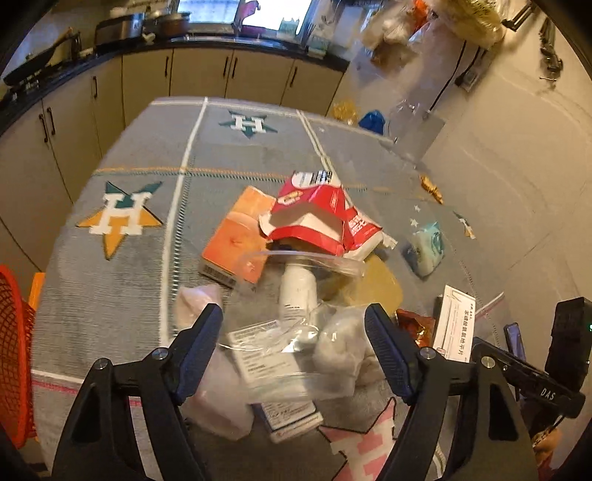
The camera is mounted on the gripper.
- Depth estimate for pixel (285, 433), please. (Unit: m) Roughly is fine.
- The depth of pixel (285, 433) is 0.10 meters.
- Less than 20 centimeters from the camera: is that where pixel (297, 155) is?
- no
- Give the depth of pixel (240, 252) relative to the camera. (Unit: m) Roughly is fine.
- In this image, the depth of pixel (240, 252) is roughly 0.18 meters.
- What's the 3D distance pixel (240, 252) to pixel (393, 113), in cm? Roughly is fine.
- Straight-line distance, pixel (240, 252) to pixel (393, 113): 49 centimeters.
